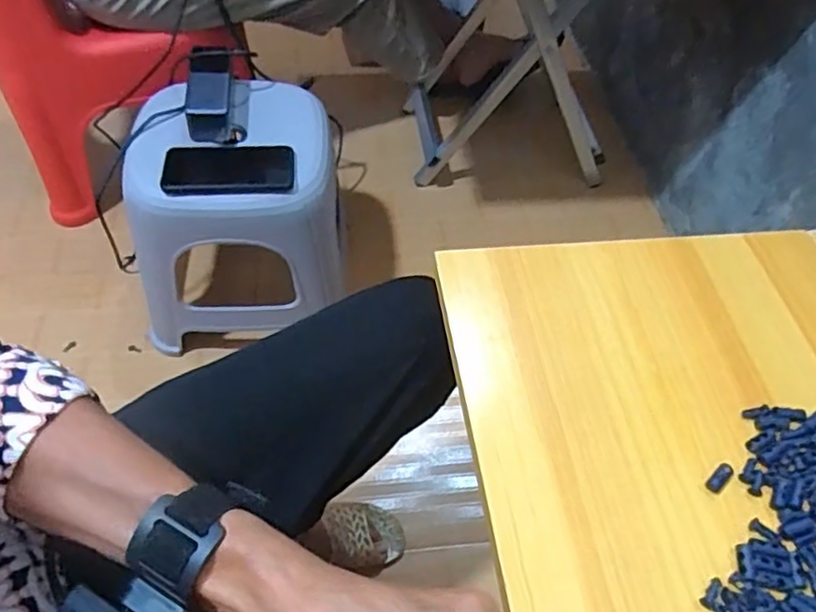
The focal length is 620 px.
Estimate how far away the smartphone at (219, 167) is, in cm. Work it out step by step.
Edge pixels: (162, 171), (295, 168)
Actual size across the view ≈ 16.3 cm
Size in pixels = √((295 − 162)² + (171 − 168)²) = 133 px
Depth = focal length × actual size / size in pixels = 620 × 16.3 / 133 = 76.0 cm
